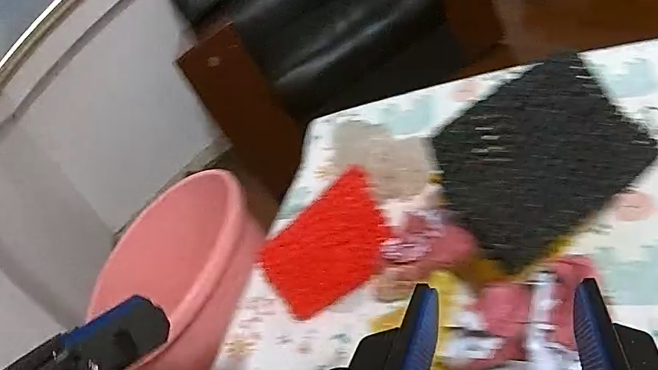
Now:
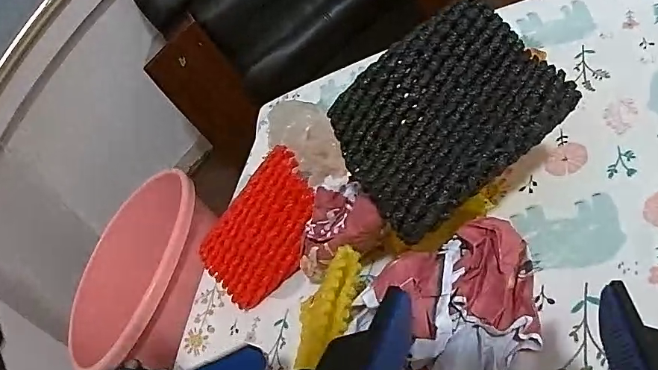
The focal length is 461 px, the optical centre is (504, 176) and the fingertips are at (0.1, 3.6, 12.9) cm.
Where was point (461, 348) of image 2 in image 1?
out of view
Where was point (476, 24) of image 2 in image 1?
[568, 77]
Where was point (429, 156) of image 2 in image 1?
[524, 194]
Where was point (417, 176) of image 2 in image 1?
[513, 212]
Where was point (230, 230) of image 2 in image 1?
[293, 241]
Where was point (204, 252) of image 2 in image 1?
[261, 260]
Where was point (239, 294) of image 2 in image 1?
[296, 305]
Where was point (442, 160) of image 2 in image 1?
[537, 199]
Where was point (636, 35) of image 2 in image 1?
out of view
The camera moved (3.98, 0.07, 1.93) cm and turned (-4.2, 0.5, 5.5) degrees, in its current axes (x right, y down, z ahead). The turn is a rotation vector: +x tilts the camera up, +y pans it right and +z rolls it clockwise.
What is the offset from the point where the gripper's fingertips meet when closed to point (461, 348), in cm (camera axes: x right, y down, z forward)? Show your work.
Match in image 1: out of view, so can't triangulate
Estimated depth ≈ 17.1 cm
Right of the camera ≈ -1.7 cm
Down from the camera ≈ 6.8 cm
Offset = (right, down, depth) − fingertips = (-1.7, 6.8, 17.1) − (0.1, 3.6, 12.9) = (-1.8, 3.2, 4.2) cm
If I closed now, would that point be between the fingertips? no
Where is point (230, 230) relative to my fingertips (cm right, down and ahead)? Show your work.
Match in image 1: (293, 241)
Lens distortion: too large to triangulate
Estimated depth ≈ 24.9 cm
Right of the camera ≈ -17.0 cm
Down from the camera ≈ 3.4 cm
Offset = (right, down, depth) − fingertips = (-17.0, 3.4, 24.9) − (0.1, 3.6, 12.9) = (-17.1, -0.2, 12.0) cm
If I closed now, would that point be between the fingertips? no
